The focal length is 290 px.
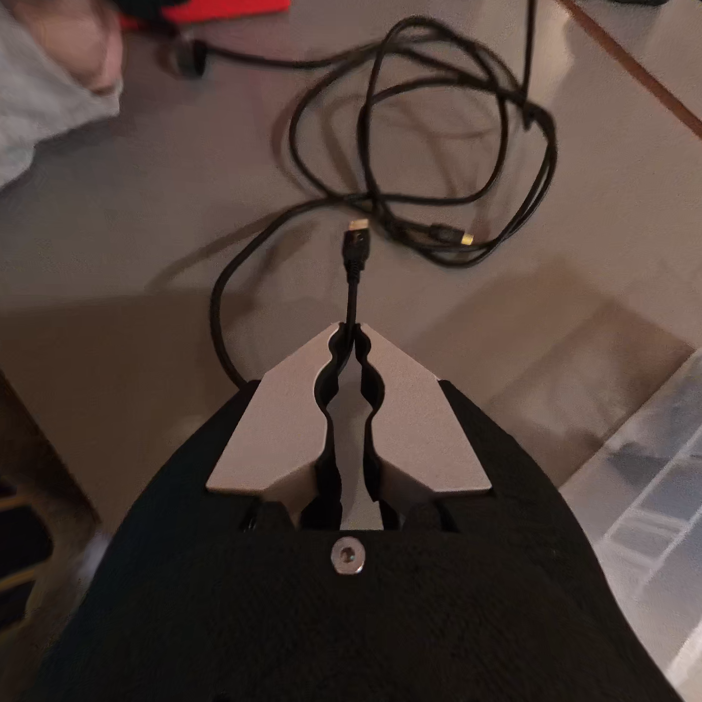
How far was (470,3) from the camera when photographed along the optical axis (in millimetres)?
291

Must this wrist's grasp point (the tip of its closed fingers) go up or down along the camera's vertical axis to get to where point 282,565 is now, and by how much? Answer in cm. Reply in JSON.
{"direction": "down", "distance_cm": 4.9}

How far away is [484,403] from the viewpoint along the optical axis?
20.4 cm

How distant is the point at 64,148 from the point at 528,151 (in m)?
0.36

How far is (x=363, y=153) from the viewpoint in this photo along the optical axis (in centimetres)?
22.8

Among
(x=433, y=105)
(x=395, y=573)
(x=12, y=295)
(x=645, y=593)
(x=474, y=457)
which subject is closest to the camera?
(x=395, y=573)

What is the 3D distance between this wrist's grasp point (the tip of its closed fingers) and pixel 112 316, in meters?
0.15

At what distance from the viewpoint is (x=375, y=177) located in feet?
0.77

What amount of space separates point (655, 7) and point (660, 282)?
1.129 feet

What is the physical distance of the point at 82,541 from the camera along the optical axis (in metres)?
0.18

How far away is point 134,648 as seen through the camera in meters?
0.04

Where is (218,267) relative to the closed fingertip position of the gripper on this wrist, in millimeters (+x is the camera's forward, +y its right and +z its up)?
(47, -90, 43)

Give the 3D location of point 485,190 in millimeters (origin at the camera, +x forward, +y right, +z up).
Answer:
(238, 109, 130)

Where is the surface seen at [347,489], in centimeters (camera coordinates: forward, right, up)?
(18.1, -0.2, -8.5)

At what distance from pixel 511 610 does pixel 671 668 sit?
4.02 inches

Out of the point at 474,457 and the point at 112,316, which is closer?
the point at 474,457

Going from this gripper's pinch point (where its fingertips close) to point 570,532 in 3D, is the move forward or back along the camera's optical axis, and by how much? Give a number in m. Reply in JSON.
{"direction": "back", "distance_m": 0.097}

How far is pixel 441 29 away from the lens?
0.899 feet

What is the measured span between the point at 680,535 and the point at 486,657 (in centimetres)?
14.6

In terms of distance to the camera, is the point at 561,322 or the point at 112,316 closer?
the point at 112,316

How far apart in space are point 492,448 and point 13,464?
0.814 feet

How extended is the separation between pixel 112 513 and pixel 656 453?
309mm

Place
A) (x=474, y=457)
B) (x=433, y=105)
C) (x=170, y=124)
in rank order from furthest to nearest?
(x=433, y=105)
(x=170, y=124)
(x=474, y=457)

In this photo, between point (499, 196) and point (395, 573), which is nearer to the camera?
point (395, 573)

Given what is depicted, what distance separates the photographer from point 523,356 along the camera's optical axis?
21.5 centimetres

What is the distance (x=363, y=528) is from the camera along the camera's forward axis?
177mm

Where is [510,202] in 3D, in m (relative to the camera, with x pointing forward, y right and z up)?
(0.244, 0.132, 0.123)
